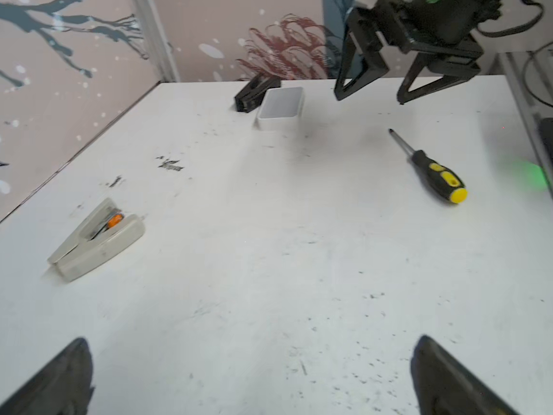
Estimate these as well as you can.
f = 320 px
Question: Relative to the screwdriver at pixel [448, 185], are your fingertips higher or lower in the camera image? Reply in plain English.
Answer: In the camera image, the fingertips appear lower than the screwdriver at pixel [448, 185].

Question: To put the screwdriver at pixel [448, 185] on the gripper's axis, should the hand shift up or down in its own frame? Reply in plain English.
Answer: You'd move down.

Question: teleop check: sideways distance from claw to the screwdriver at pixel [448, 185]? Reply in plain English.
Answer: Something like 21.4 cm to the right.

